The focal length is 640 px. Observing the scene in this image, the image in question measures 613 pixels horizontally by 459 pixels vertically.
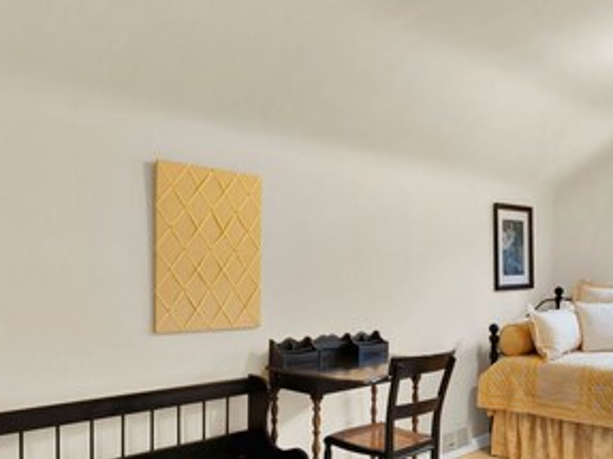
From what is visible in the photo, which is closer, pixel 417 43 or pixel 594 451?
pixel 417 43

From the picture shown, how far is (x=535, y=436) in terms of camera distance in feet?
12.8

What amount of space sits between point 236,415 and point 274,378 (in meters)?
0.25

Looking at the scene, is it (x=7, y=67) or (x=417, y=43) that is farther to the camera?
(x=417, y=43)

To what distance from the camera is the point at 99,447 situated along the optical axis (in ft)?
8.32

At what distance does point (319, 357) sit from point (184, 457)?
2.73 feet

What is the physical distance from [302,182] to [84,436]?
1577 millimetres

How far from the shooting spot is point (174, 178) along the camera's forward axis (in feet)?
9.09

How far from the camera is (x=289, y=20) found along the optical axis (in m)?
2.61

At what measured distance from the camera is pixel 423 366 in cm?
276

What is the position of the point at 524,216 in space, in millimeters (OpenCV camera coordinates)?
(1684, -87, 4826)

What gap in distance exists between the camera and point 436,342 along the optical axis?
4043 millimetres

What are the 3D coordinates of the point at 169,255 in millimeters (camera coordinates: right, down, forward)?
(-569, 120, 2747)

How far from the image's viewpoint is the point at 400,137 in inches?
142

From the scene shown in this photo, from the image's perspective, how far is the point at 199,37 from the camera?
2.55 m

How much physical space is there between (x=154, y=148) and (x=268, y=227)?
67cm

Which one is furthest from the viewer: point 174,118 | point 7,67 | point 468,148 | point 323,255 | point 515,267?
point 515,267

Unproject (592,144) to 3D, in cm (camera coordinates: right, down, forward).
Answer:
(213, -62, 468)

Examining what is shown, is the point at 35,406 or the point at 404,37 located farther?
the point at 404,37

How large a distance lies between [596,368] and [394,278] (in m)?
1.35

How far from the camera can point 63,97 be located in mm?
2496

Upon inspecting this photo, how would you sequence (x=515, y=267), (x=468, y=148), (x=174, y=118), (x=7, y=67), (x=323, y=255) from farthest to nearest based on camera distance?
(x=515, y=267), (x=468, y=148), (x=323, y=255), (x=174, y=118), (x=7, y=67)

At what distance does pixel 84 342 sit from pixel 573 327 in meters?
3.16
